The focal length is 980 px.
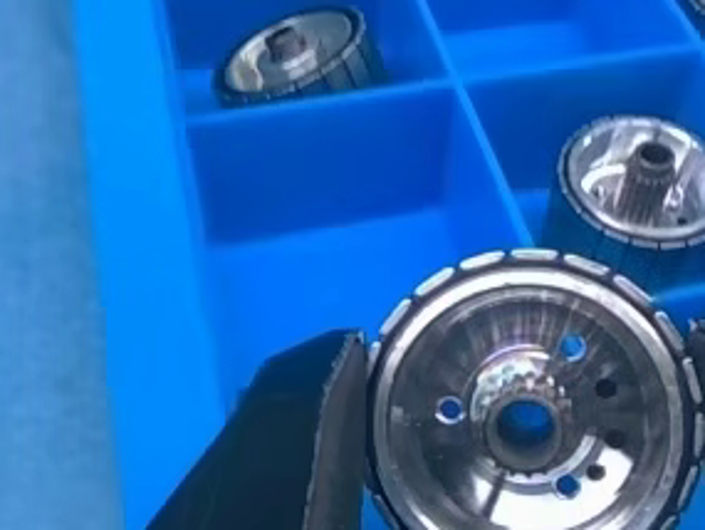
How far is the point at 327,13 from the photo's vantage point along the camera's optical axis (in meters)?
0.203

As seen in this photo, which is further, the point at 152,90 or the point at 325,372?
the point at 152,90

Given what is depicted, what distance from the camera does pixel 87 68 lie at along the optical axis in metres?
0.154

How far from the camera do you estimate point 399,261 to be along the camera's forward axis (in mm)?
193

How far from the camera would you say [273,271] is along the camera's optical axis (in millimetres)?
193

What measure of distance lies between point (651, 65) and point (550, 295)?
95 millimetres

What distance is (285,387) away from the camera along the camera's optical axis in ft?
0.296

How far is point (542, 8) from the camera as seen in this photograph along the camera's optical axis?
23.5 centimetres

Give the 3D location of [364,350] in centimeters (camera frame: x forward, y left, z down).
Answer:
(10.9, -0.2, 1.0)

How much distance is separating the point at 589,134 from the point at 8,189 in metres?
0.122

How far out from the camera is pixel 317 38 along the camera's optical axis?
0.649ft

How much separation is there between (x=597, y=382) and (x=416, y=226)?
0.093 m

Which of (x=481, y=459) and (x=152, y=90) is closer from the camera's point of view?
(x=481, y=459)

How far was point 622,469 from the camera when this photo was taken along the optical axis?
4.25 inches

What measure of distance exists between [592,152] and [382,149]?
0.041m

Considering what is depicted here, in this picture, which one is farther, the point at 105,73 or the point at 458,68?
the point at 458,68

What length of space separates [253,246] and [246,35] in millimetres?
45

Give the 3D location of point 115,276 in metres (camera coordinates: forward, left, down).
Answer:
(0.127, 0.030, 0.002)

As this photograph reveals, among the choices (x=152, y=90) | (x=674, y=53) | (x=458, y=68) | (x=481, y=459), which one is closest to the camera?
(x=481, y=459)

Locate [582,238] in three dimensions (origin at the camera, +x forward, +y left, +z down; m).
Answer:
(0.176, -0.043, -0.005)

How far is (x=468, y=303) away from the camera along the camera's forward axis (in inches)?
4.40

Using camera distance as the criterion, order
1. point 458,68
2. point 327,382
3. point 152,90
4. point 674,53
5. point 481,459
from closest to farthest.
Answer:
1. point 327,382
2. point 481,459
3. point 152,90
4. point 674,53
5. point 458,68
